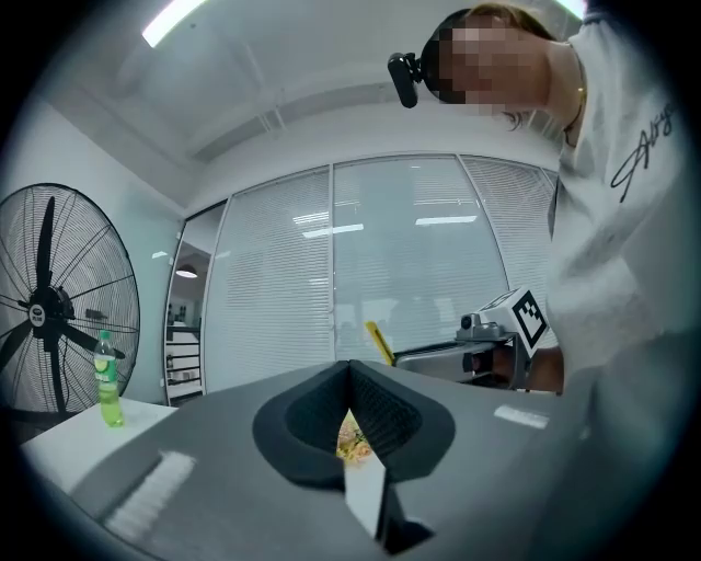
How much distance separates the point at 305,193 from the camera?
1.22 metres

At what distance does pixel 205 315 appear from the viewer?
1103 millimetres

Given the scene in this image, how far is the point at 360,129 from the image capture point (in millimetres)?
1339

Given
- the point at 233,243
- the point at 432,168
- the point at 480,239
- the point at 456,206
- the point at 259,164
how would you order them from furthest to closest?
the point at 259,164 → the point at 233,243 → the point at 432,168 → the point at 456,206 → the point at 480,239

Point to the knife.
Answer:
(377,342)

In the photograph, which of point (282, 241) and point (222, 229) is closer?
point (282, 241)

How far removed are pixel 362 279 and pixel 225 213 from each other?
1.53 m

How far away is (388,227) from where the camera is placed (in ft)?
3.32

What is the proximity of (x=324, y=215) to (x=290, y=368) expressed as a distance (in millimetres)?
1030

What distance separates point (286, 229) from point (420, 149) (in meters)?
1.31

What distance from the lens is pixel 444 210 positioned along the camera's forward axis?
0.98m

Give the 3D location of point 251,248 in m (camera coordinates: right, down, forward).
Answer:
(-0.777, -0.242, 1.176)

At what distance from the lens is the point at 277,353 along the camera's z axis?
36.38 inches

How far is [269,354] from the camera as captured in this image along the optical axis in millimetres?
930

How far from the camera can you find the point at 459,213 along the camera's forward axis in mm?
955

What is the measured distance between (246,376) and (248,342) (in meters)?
0.24

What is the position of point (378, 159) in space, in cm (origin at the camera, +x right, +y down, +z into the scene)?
(23.2, -99.2, 118.7)

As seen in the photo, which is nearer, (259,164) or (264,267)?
(264,267)
